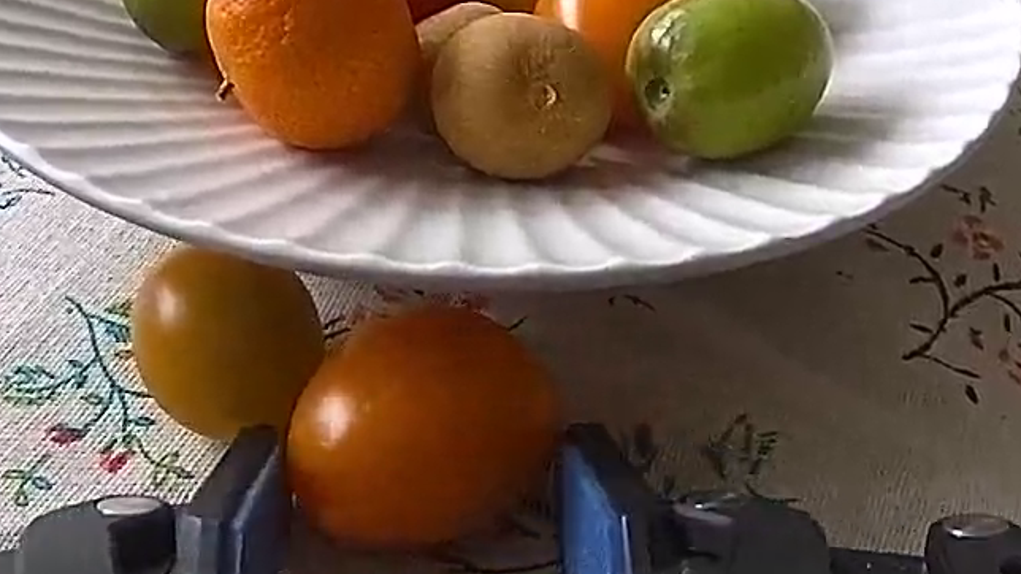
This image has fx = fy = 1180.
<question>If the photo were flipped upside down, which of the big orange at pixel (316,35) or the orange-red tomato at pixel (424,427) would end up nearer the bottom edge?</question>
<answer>The big orange.</answer>
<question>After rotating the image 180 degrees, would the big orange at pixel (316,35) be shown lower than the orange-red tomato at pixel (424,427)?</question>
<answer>Yes.</answer>
